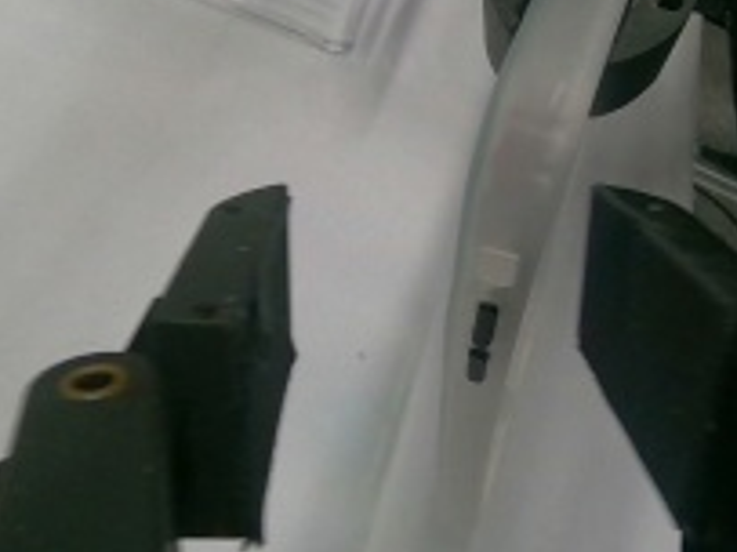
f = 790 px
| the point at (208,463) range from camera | 0.083 metres. |
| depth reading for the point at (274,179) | 0.275 metres. |
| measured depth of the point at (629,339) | 0.097 metres. |
